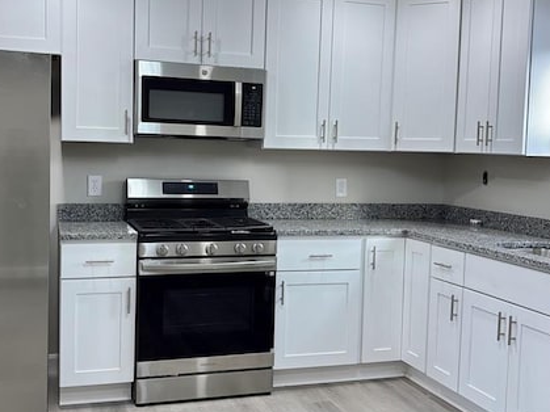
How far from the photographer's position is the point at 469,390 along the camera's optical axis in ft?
11.2

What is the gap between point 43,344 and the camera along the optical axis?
314 cm

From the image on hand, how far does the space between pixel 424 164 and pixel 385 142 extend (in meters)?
0.57

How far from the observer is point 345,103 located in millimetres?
4090

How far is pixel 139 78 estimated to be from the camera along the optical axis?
3602 mm

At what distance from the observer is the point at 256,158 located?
14.0 ft

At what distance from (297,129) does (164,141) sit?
30.9 inches

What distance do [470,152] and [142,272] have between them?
1.97 meters

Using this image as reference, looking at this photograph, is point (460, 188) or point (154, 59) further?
point (460, 188)

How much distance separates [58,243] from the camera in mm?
3762

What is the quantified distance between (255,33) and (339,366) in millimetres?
1964

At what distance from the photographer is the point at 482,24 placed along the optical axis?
12.5ft

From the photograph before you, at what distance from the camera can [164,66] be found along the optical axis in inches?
143

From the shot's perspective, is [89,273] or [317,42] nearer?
[89,273]

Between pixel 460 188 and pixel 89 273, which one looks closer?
pixel 89 273

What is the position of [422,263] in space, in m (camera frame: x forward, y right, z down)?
(3.79, 0.81, 0.31)

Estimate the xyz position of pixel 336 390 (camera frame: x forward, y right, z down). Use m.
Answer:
(3.85, 0.34, 1.03)

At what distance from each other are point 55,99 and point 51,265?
95 centimetres

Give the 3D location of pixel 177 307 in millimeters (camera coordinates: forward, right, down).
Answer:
(3518, -501, 524)

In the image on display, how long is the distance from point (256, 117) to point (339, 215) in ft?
3.15

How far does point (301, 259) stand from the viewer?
12.3 ft
